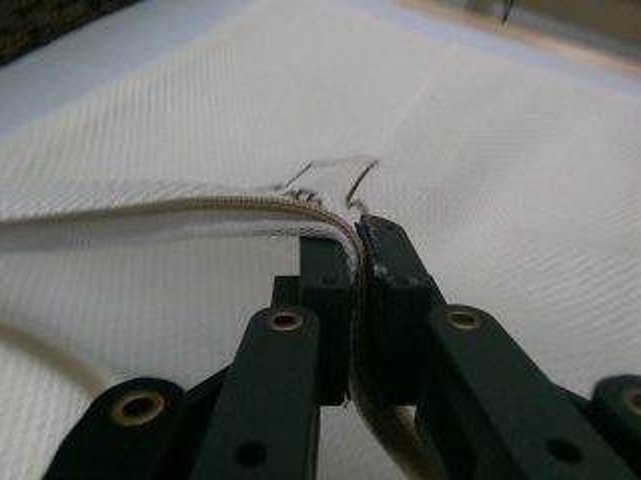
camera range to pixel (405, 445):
8.4 centimetres.
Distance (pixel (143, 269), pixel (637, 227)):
21.7 centimetres.
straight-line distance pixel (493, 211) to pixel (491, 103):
9.4 centimetres.
